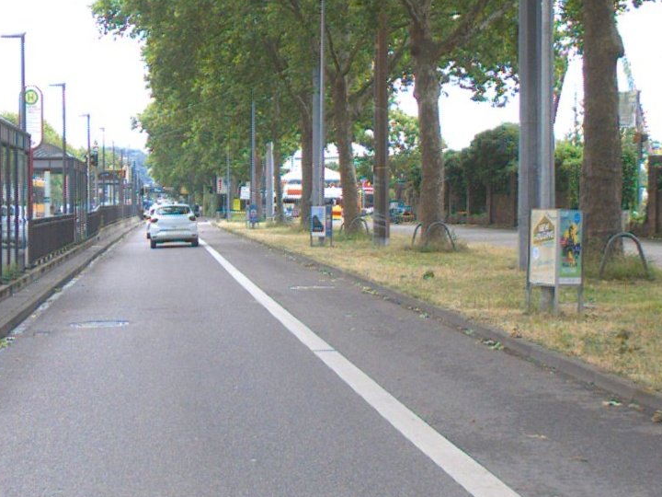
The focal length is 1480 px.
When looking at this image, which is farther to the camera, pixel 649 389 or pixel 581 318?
pixel 581 318

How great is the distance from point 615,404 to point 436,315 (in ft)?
24.8

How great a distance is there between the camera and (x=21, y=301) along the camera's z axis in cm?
2189

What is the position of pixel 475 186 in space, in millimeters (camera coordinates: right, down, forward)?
(7240, -3016, 75825)

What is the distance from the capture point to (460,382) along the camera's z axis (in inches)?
498

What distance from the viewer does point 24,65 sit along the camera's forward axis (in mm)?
30165

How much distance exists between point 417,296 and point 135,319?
4138 millimetres

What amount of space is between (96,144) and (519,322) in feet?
169

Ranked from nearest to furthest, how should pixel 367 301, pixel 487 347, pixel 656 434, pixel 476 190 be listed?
1. pixel 656 434
2. pixel 487 347
3. pixel 367 301
4. pixel 476 190

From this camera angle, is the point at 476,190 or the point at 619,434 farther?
the point at 476,190

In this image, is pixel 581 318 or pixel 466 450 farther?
pixel 581 318

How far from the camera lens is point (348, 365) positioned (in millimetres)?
13860

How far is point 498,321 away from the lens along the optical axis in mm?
16635

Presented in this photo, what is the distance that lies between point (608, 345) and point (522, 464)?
564 cm

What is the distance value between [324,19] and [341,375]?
3798 centimetres

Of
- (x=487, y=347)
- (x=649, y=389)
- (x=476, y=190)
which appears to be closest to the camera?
(x=649, y=389)

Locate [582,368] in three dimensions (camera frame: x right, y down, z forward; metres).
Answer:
(2.16, 0.99, 13.18)

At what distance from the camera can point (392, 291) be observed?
23.3 metres

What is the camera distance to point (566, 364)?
13603 millimetres

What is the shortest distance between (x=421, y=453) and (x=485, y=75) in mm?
49936

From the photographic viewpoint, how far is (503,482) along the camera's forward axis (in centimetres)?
825

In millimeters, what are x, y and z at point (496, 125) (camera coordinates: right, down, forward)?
(7723, -5531, 71020)

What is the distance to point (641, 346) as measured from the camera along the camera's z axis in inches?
553
